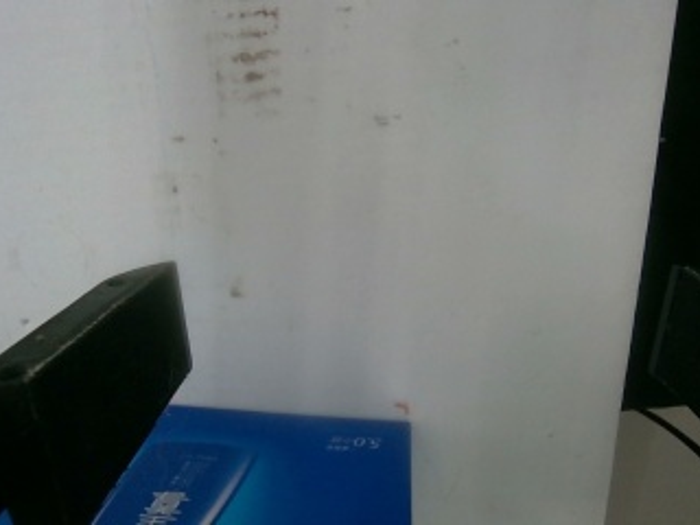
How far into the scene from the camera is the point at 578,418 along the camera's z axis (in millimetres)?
312

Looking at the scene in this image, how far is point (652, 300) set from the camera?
292mm

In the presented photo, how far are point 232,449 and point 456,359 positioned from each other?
0.151 meters

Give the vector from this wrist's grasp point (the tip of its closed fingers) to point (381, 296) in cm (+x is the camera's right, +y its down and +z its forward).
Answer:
(0.6, 1.4, 19.4)

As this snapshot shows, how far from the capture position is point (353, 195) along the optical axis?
0.967 feet

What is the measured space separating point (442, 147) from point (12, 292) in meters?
0.307

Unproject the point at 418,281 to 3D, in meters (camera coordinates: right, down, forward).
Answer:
(0.044, 0.012, 0.302)

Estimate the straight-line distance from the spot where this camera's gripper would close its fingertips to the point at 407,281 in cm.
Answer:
19.1

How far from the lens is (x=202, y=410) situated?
1.101ft

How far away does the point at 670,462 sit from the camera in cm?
33.6

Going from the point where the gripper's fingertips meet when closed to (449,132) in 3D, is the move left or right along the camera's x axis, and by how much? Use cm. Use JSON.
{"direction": "right", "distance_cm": 4.4}

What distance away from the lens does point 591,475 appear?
12.59 inches

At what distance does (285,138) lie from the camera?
29.2cm

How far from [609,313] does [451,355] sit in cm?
10.3

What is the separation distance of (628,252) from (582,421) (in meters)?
0.117

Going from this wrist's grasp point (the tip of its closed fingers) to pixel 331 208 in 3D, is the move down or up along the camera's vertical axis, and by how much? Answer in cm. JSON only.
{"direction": "up", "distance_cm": 4.1}

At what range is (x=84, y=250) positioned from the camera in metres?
0.323

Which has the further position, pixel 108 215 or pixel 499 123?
pixel 108 215

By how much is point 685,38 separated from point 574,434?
25.5 centimetres

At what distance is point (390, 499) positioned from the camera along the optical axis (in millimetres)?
252

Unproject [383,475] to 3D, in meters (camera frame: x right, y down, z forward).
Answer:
(0.020, 0.122, 0.270)

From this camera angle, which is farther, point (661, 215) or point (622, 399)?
point (622, 399)

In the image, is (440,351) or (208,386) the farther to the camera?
(208,386)

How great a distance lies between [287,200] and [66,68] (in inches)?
6.16

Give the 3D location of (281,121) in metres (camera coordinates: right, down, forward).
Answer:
(-0.041, -0.086, 0.290)
